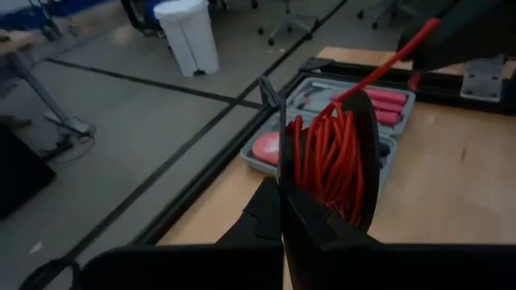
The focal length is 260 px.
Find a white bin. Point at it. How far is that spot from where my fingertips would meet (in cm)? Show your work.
Where the fingertips would meet: pixel (283, 192), depth ≈ 11.0 cm
White bin: pixel (181, 14), depth ≈ 205.9 cm
Ahead = object depth − fingertip depth = 205.9 − 11.0 = 194.9 cm
Right of the fingertips ≈ -62.8 cm
Down from the fingertips ≈ -107.1 cm
Distance = √(ahead² + right² + down²) = √(194.9² + (-62.8)² + (-107.1)²) = 231.1 cm
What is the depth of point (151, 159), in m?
1.70
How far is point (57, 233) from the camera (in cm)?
138.7
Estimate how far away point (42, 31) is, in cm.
413.1
